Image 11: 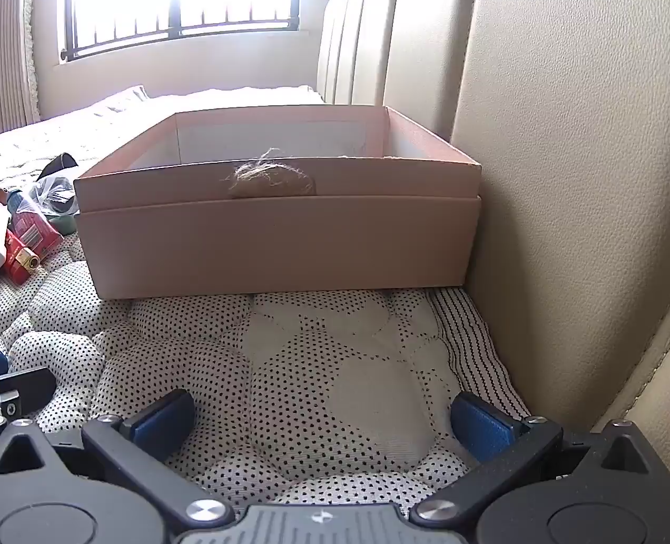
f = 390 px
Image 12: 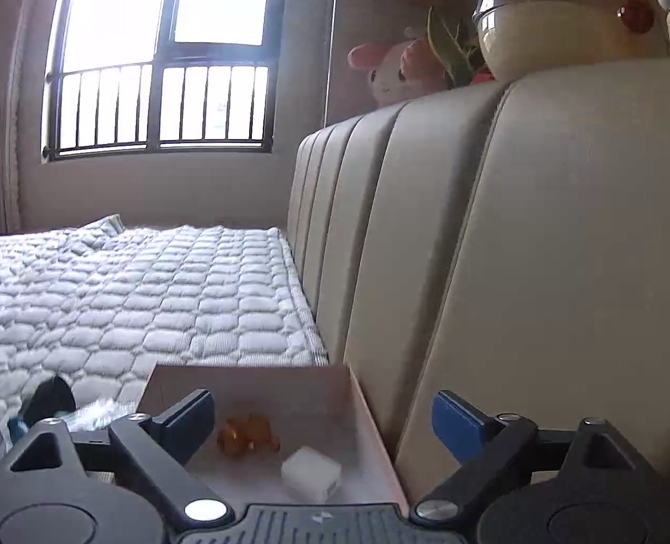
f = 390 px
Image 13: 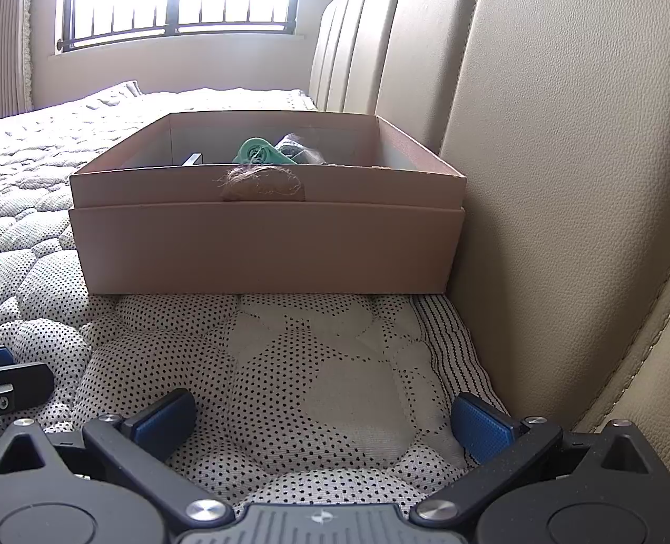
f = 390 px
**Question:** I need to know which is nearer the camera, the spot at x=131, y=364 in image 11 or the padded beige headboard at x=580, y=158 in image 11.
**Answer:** padded beige headboard at x=580, y=158 in image 11

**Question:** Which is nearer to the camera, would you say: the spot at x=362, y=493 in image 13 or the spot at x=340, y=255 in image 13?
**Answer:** spot at x=362, y=493 in image 13

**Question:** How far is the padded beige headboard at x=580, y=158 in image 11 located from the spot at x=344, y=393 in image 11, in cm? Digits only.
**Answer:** 12.1

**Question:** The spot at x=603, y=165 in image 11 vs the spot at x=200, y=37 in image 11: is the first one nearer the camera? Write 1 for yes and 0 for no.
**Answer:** 1

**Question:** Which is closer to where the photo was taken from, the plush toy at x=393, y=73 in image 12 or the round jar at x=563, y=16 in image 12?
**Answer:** round jar

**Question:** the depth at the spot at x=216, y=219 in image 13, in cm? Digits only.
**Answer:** 17.3

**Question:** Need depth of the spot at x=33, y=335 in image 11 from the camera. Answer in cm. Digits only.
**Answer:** 15.6

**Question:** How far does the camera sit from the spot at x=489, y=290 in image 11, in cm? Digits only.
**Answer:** 17.9

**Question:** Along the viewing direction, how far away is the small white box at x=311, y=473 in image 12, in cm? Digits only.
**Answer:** 28.8

